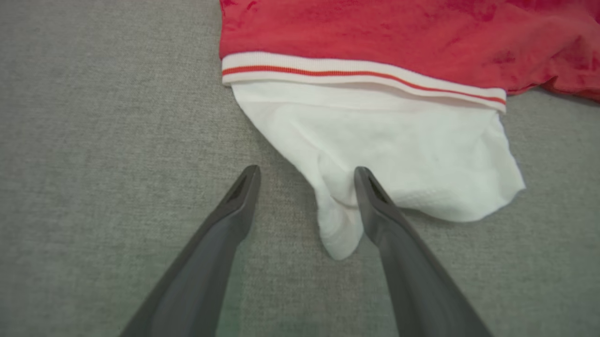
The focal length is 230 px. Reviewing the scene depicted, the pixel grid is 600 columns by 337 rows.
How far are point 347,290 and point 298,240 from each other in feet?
0.089

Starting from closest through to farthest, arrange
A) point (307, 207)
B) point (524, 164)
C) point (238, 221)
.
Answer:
point (238, 221)
point (307, 207)
point (524, 164)

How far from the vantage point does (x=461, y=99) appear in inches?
4.98

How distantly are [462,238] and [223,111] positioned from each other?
0.131 m

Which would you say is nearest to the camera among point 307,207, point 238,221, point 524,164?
point 238,221

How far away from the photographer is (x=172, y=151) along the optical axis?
10.5 cm

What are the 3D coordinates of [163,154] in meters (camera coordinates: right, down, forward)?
(-0.063, -0.003, 0.104)

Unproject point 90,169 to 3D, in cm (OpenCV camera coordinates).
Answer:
(-9.2, 0.3, 9.7)

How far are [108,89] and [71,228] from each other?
0.234 ft

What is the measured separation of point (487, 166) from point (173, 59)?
0.180 m

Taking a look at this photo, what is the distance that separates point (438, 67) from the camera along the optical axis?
13.4 centimetres

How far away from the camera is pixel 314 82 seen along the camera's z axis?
0.125 meters

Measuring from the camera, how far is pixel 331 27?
135 millimetres

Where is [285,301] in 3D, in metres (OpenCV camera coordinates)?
(-0.006, 0.054, 0.087)

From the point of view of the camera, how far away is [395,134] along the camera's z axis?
10.8 centimetres

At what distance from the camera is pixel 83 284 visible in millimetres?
80

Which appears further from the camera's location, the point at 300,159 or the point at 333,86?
the point at 333,86

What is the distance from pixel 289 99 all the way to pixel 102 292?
0.113m

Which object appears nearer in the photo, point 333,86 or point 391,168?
point 391,168

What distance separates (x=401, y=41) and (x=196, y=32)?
5.00 inches

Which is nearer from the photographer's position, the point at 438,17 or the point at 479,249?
the point at 479,249

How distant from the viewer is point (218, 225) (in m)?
0.073

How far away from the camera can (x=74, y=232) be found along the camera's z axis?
3.39 inches
